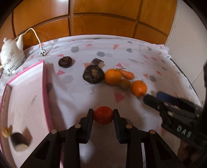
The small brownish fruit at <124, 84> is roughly 1.0 in across.
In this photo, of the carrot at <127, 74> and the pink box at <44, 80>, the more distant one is the carrot.
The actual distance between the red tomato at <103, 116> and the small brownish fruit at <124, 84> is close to 3.9 in.
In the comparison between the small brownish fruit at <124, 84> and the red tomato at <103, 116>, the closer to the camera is the red tomato.
